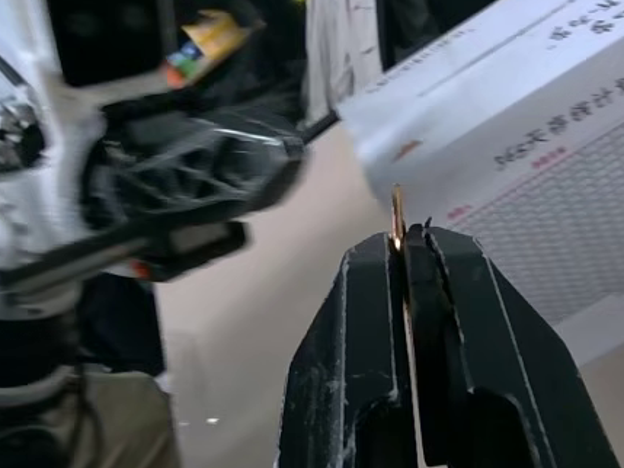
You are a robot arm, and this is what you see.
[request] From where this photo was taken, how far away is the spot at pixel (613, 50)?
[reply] 8.9 in
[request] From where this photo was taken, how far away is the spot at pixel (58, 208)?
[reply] 8.7 in
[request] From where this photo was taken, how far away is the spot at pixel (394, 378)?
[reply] 2.5 in
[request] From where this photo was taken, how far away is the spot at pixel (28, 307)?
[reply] 12.5 in
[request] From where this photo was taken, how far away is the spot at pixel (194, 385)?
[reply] 18.7 in
